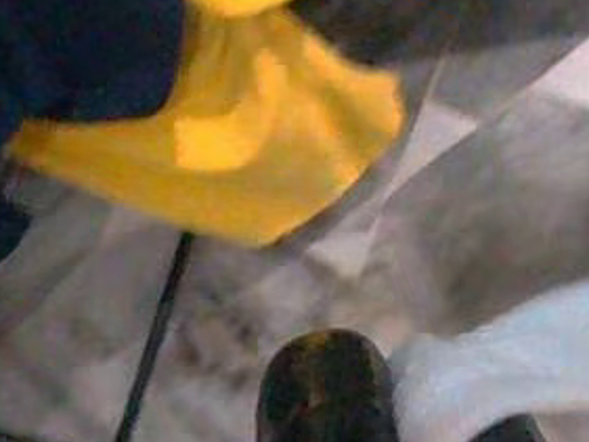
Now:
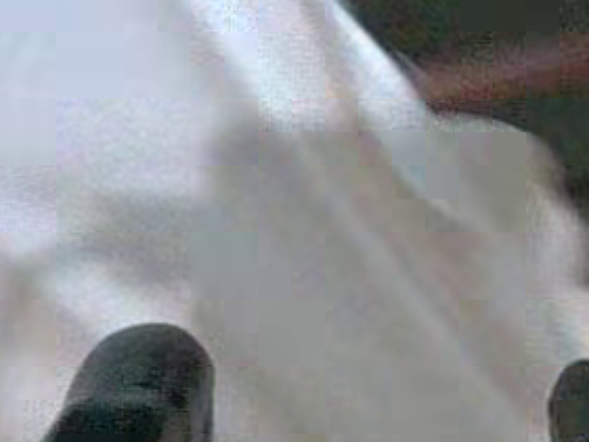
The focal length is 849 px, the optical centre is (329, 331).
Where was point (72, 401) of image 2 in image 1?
on the gripper
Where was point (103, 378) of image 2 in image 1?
on the gripper
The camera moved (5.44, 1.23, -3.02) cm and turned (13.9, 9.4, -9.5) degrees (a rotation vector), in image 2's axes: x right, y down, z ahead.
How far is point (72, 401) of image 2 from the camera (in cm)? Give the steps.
Same point in image 1: it moves with the camera, so can't triangulate
Depth by eye ≈ 7.7 cm
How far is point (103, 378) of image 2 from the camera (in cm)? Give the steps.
Same point in image 1: it moves with the camera, so can't triangulate
Depth by eye ≈ 8.3 cm
